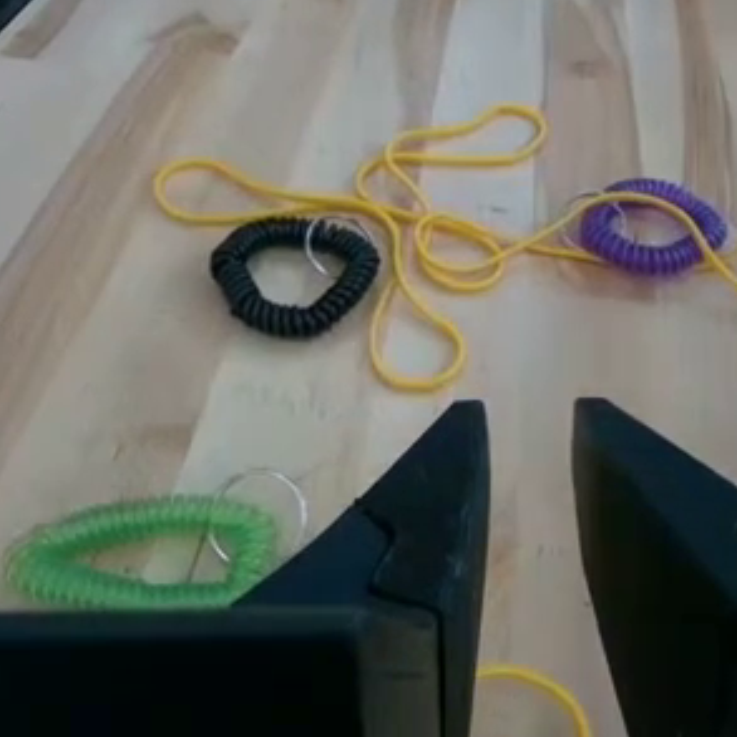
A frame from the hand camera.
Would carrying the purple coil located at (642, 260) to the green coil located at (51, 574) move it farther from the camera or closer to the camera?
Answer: closer
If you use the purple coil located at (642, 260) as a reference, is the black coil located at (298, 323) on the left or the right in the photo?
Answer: left
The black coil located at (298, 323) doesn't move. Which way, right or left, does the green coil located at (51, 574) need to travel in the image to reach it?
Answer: right
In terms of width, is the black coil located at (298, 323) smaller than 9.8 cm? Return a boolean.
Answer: true
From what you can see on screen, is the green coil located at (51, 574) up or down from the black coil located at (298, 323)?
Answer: down
